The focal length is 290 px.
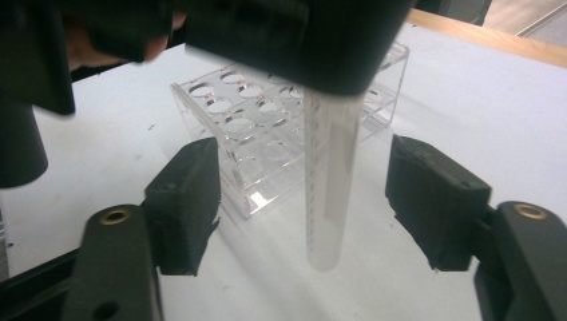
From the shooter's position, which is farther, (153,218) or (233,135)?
(233,135)

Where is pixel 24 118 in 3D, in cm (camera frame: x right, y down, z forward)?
(-9.9, -1.6, 11.0)

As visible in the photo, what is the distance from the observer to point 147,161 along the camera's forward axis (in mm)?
251

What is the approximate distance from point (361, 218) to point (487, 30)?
400 millimetres

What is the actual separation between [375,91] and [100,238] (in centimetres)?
22.7

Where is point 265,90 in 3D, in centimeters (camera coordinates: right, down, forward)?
(-1.2, -4.6, 19.3)

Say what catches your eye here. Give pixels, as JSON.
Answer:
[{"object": "clear plastic rack", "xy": [261, 141]}]

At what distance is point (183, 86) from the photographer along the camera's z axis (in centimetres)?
19.9

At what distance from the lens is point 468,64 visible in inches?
12.64

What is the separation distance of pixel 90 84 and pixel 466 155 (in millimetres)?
403

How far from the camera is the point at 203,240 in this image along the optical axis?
0.083 m

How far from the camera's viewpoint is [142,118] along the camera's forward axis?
0.294 meters

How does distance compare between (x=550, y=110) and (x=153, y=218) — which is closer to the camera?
(x=153, y=218)

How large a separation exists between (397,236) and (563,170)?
142 mm

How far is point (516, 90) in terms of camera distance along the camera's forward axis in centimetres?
28.4

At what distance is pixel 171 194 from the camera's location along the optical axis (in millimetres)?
70

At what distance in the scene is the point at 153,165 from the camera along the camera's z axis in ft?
0.813

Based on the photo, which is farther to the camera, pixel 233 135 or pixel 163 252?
pixel 233 135
